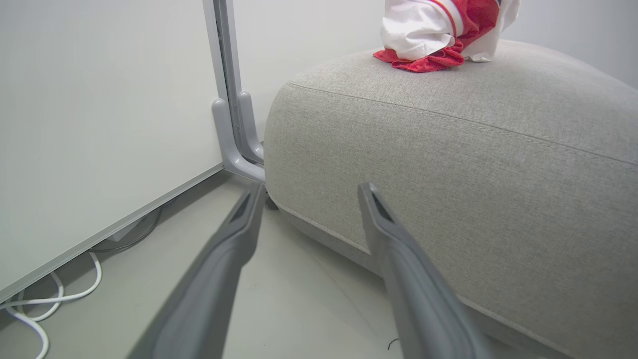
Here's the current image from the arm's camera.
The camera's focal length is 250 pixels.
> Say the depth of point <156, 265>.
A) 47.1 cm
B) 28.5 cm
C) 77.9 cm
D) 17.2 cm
A) 47.1 cm
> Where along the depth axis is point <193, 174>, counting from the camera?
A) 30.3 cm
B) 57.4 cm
B) 57.4 cm
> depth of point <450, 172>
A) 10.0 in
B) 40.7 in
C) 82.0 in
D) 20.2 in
A) 10.0 in
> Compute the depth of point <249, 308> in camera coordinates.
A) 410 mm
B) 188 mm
A) 410 mm
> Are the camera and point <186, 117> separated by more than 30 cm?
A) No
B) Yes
B) Yes
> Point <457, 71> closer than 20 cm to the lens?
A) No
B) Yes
A) No
